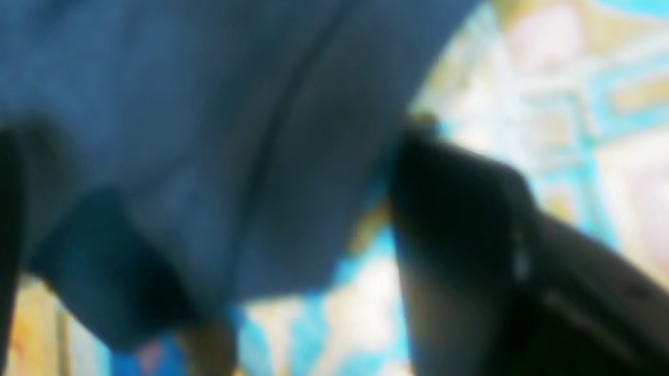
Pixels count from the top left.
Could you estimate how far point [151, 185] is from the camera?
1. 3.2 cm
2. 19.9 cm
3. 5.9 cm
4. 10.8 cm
4.
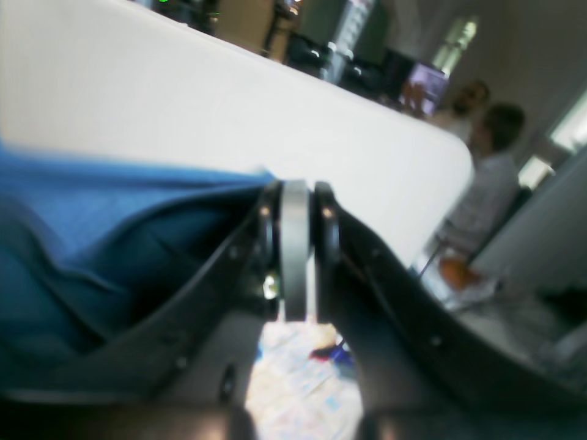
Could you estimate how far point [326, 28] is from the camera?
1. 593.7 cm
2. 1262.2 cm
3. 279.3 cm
3.
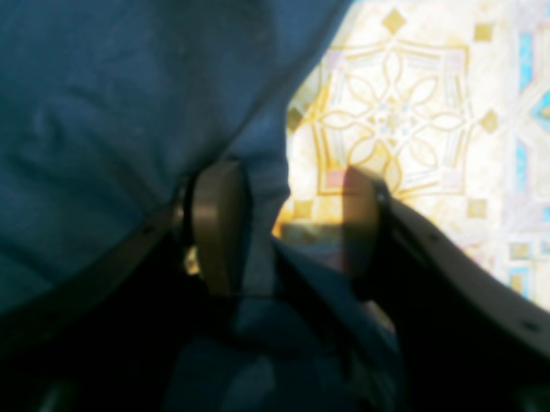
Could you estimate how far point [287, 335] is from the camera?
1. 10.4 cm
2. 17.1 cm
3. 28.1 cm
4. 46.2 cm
1.
